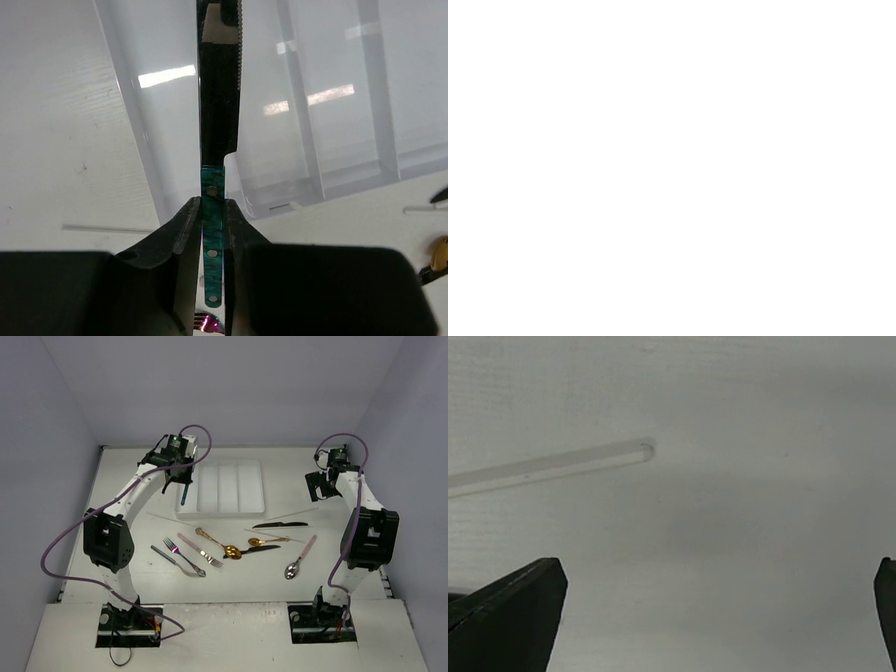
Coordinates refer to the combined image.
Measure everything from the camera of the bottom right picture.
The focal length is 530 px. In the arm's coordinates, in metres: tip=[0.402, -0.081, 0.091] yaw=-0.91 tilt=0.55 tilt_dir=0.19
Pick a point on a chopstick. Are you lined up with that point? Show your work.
Chopstick: at (481, 480)
Going straight down, the gripper lands at: (664, 476)
Gap right in the image ≈ -0.074 m
Gap up in the image ≈ 0.006 m
Image right, in the arm's axes = (cos(yaw), sin(yaw)) = (cos(-0.91), sin(-0.91)) = (0.614, -0.790)
Image up, in the arm's axes = (-sin(yaw), cos(yaw)) = (0.790, 0.614)
Move = gap right × image right + gap up × image up = -0.074 × (0.614, -0.790) + 0.006 × (0.790, 0.614) = (-0.041, 0.062) m
New position = tip + move = (0.402, -0.081) + (-0.041, 0.062) = (0.361, -0.019) m
Distance to move = √((-0.041)² + 0.062²) = 0.074 m
Lined up (within 0.02 m)? 0.074 ≥ 0.02, so no
